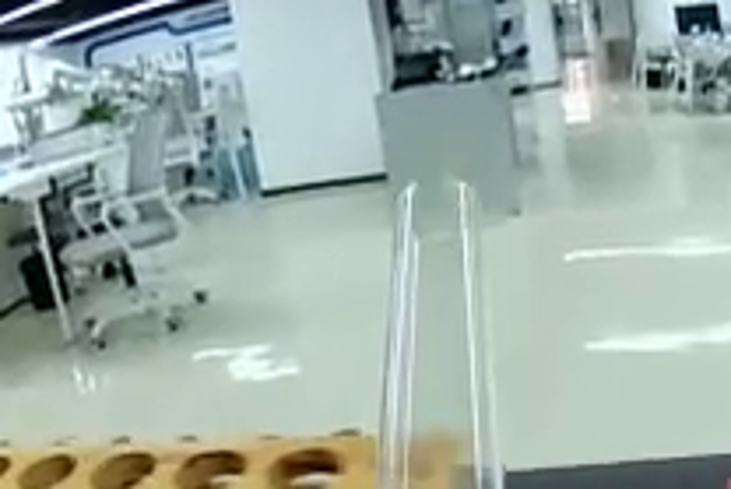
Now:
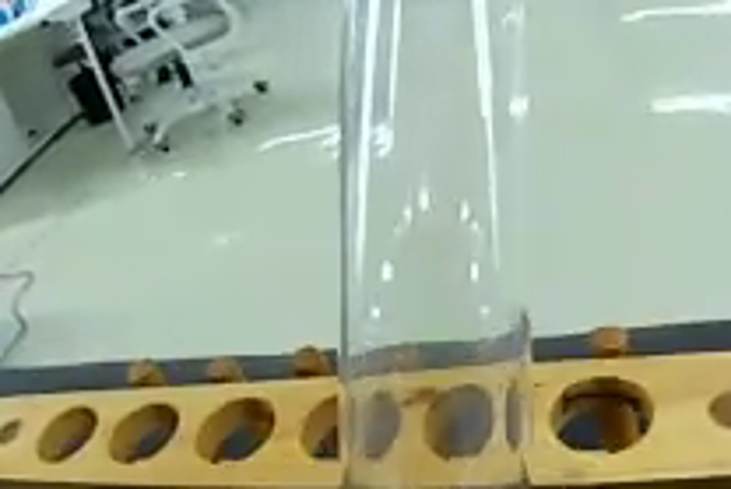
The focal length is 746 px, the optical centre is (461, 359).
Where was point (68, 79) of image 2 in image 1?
[19, 260]
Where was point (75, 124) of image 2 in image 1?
[20, 307]
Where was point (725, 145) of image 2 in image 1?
[640, 379]
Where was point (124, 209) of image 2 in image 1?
[57, 396]
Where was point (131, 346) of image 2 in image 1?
out of view
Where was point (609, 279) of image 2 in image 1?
out of view
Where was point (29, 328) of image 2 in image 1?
out of view
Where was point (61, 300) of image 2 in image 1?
out of view
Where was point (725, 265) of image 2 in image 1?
out of view
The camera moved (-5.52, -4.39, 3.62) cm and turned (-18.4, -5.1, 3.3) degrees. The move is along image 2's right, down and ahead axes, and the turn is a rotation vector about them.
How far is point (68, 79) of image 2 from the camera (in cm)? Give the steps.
Match in image 1: (19, 260)
Lens distortion: too large to triangulate
Depth by eye ≈ 321.8 cm
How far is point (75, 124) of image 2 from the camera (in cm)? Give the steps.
Match in image 1: (20, 307)
Lens distortion: too large to triangulate
Depth by eye ≈ 339.2 cm
